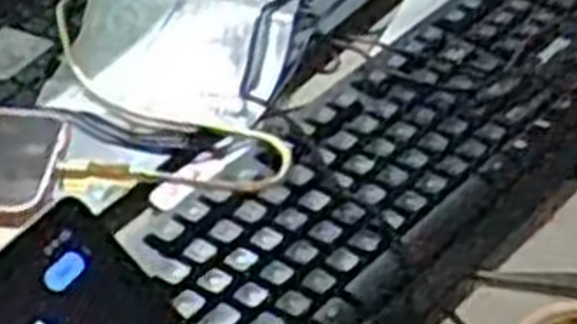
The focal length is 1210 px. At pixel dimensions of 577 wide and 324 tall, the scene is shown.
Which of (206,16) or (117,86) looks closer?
(117,86)

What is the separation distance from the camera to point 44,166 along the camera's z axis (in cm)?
54.1

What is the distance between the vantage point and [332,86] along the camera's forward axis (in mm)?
716

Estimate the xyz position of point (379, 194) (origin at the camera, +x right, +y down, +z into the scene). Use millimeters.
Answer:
(48, 17, 643)

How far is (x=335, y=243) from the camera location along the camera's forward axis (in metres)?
0.616

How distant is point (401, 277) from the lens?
0.609 m

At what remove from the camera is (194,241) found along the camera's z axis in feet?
2.016

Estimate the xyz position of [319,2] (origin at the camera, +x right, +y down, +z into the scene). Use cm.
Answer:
(2.1, -10.8, 81.9)

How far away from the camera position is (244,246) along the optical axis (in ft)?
2.009

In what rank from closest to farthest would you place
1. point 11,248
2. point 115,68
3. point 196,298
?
point 11,248 < point 196,298 < point 115,68

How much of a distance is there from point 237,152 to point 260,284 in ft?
0.384

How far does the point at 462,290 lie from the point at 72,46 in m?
0.317

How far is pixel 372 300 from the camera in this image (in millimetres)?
596

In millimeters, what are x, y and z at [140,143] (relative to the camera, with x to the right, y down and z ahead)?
(-88, -11, 720)

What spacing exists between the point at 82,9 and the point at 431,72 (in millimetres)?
247

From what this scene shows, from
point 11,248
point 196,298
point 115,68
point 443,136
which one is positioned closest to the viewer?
point 11,248

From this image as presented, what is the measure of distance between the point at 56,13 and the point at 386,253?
30.7 centimetres

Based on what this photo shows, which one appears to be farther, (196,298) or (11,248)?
(196,298)

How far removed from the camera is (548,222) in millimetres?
660

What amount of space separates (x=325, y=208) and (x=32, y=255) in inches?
8.90

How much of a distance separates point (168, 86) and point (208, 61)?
0.119 ft

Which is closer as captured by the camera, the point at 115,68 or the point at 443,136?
the point at 443,136

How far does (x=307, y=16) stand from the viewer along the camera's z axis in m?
0.800
